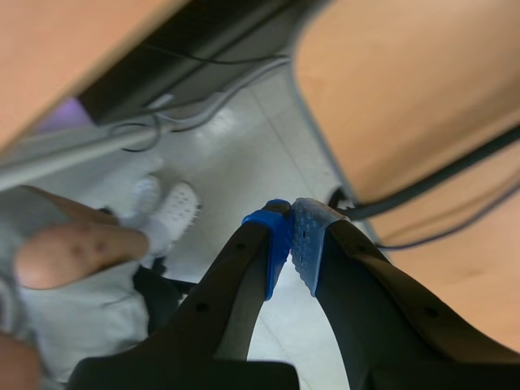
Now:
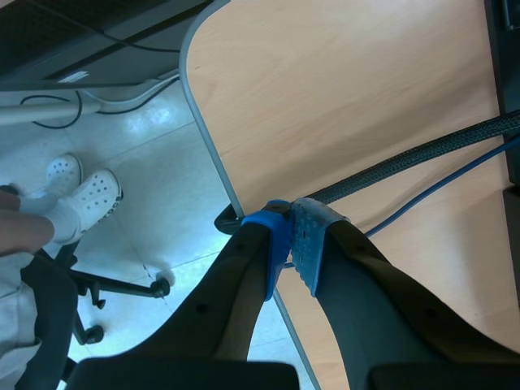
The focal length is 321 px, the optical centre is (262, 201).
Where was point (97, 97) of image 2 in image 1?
[170, 117]
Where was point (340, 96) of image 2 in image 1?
[451, 70]
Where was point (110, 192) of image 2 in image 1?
[191, 202]
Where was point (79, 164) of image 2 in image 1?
[160, 182]
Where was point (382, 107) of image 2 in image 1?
[497, 74]
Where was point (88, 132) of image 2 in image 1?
[165, 150]
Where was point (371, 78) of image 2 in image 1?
[484, 46]
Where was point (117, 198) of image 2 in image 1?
[198, 207]
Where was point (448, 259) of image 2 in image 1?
out of view
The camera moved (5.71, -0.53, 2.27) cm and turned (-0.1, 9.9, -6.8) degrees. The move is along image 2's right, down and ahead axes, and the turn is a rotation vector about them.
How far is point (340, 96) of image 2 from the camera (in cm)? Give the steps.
Match in image 1: (451, 70)
Lens distortion: small
Corrected for the turn = (451, 70) rotated by (0.1, -9.9, 6.8) degrees = (395, 99)
Parallax in x = 395 - 340 = 55 px
Pixels from centre = 395 - 262 = 133 px
Depth = (focal length * move right - pixels from centre * move ahead) / parallax = (321 * 5.71 - 133 * 2.27) / 55 = (1832.91 - 301.91) / 55 = 1531 / 55 = 27.8 cm
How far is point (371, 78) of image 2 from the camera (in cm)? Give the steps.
Match in image 1: (484, 46)
Lens distortion: small
Corrected for the turn = (484, 46) rotated by (0.1, -9.9, 6.8) degrees = (425, 82)
Parallax in x = 425 - 371 = 54 px
Pixels from centre = 425 - 262 = 163 px
Depth = (focal length * move right - pixels from centre * move ahead) / parallax = (321 * 5.71 - 163 * 2.27) / 54 = (1832.91 - 370.01) / 54 = 1462.9 / 54 = 27.1 cm
